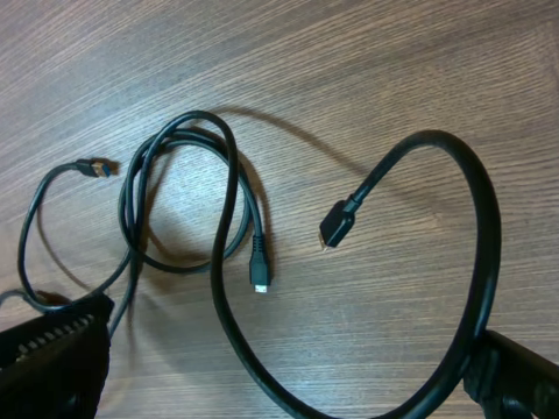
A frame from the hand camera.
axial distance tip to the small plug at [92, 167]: 23.2 centimeters
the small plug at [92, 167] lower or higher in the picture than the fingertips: higher
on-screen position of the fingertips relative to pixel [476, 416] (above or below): above
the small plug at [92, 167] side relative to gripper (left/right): left
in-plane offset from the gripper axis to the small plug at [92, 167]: 17.1 centimeters left and 2.9 centimeters down
